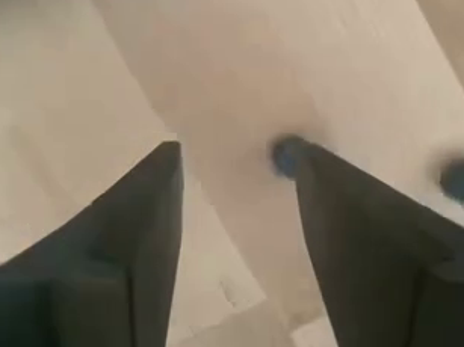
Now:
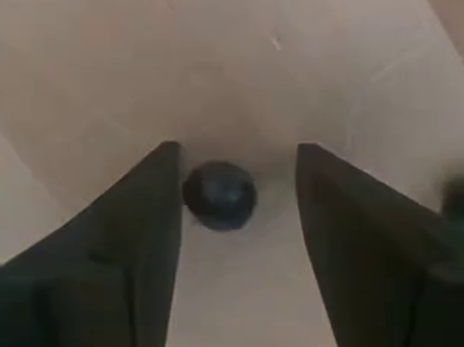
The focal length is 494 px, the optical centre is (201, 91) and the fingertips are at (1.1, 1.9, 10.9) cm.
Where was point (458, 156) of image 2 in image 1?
[455, 146]
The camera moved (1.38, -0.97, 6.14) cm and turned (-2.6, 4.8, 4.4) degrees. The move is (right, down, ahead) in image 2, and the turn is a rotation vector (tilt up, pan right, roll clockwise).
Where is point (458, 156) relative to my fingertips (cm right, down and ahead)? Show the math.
In image 1: (455, 146)
Lens distortion: small
Corrected for the turn = (455, 146) rotated by (2.6, -4.8, -4.4) degrees = (407, 104)
Shift in y = 104 - 156 = -52 px
Pixels from centre = 104 - 91 = 13 px
Depth = (focal length * move down - pixels from centre * move ahead) / shift = (494 * (-0.97) - 13 * 6.14) / (-52) = (-479.18 - 79.82) / (-52) = -559 / (-52) = 10.8 cm
Right of the camera = (x - centre x) * depth / focal length = (458 - 201) * 10.8 / 494 = 5.6 cm
Down from the camera = (y - centre y) * depth / focal length = (156 - 91) * 10.8 / 494 = 1.4 cm
From the fingertips = (right, down, depth) - fingertips = (5.6, 1.4, 10.8) - (1.1, 1.9, 10.9) = (4.5, -0.5, -0.1) cm
Would the fingertips close on that exact spot? maybe
